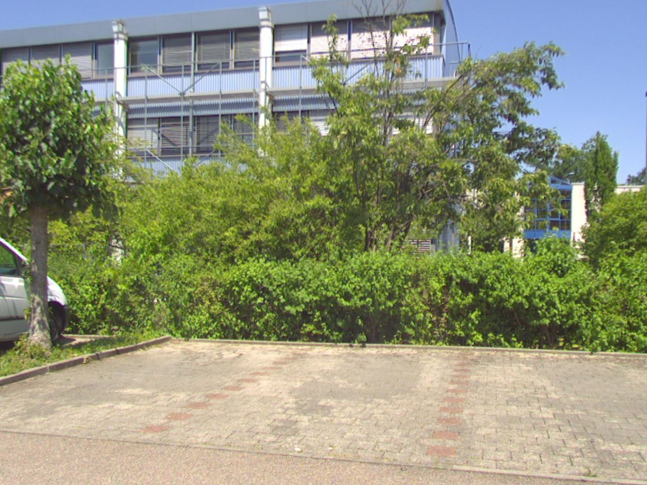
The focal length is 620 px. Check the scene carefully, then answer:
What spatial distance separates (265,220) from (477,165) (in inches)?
175

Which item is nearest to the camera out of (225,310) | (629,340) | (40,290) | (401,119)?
(40,290)

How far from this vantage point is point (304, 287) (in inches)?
392

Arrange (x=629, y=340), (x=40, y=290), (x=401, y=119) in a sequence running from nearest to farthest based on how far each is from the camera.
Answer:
(x=40, y=290), (x=629, y=340), (x=401, y=119)

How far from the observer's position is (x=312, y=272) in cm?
1002

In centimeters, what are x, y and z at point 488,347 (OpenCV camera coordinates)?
(254, 157, 942)

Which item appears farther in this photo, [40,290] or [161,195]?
[161,195]

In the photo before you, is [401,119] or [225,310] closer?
[225,310]

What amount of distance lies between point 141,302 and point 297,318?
3.03 metres

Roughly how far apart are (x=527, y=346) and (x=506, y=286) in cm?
113

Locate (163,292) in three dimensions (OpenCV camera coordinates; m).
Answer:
(-2.84, 0.86, 10.93)

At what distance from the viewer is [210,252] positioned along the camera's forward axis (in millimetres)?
12503

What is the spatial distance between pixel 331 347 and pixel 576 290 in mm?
3680

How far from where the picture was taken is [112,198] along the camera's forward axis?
883cm

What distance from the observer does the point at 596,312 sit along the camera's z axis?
8.96 meters

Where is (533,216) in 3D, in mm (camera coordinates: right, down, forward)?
(3956, -465, 11645)

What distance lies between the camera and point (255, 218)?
10778 mm

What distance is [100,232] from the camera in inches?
640

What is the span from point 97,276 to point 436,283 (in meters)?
5.92

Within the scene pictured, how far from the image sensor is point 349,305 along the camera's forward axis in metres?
9.46

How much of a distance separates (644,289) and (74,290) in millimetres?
9430

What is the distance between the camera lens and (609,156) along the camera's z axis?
3535 cm
